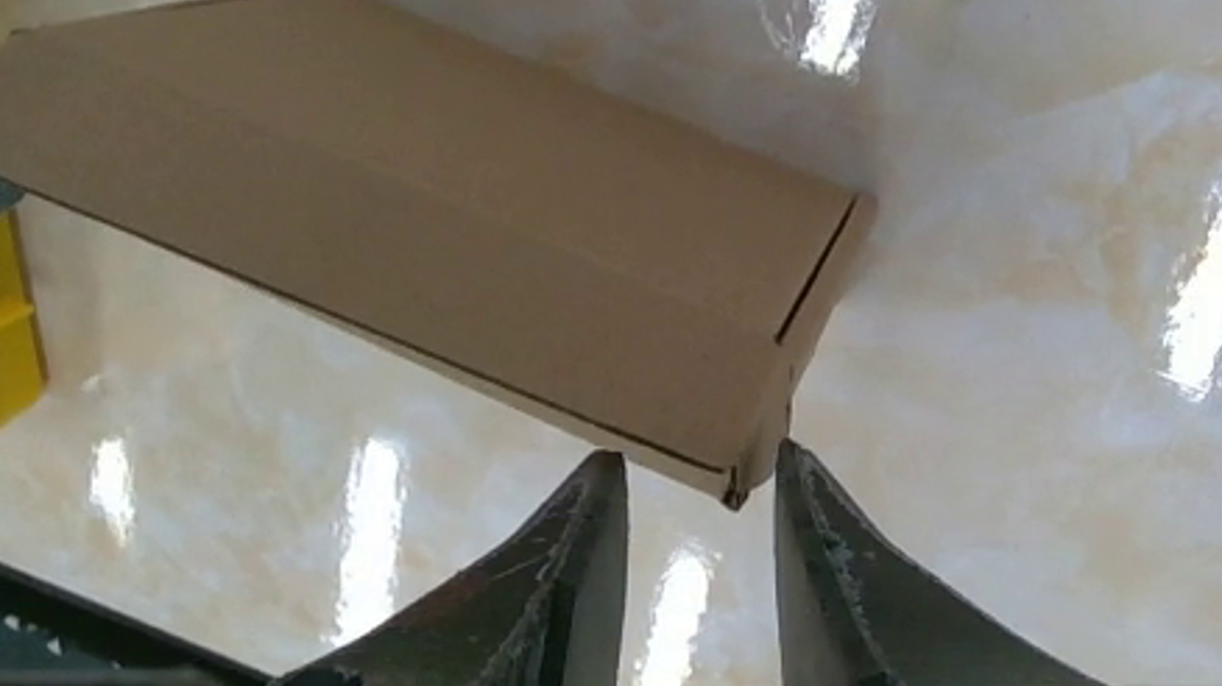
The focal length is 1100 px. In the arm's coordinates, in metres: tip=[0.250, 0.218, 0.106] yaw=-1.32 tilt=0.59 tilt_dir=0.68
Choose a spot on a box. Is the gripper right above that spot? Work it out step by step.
Box: pixel (606, 269)
Going straight down, the gripper lands at: (700, 469)
Offset right in the image ≈ -0.017 m
Offset up in the image ≈ 0.024 m
Image right, in the arm's axes = (cos(yaw), sin(yaw)) = (cos(-1.32), sin(-1.32)) = (0.248, -0.969)
Image up, in the arm's axes = (-sin(yaw), cos(yaw)) = (0.969, 0.248)
Move = offset right × image right + offset up × image up = -0.017 × (0.248, -0.969) + 0.024 × (0.969, 0.248) = (0.019, 0.022) m
Target = tip + move = (0.250, 0.218) + (0.019, 0.022) = (0.269, 0.240) m
Distance to move = √(0.019² + 0.022²) = 0.029 m
Lined up (within 0.02 m)? 0.029 ≥ 0.02, so no
